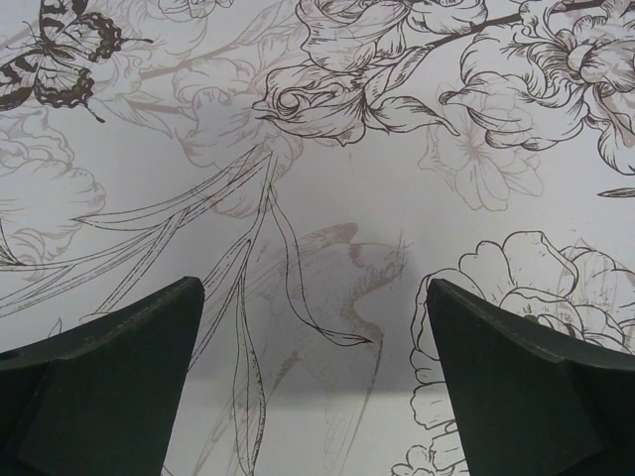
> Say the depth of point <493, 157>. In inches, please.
6.9 in
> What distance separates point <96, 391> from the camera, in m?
0.079 m
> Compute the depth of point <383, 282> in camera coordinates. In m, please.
0.166 m
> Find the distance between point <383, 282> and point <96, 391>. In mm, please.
114 mm
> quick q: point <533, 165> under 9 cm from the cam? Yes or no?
no
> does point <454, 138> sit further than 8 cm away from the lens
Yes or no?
yes
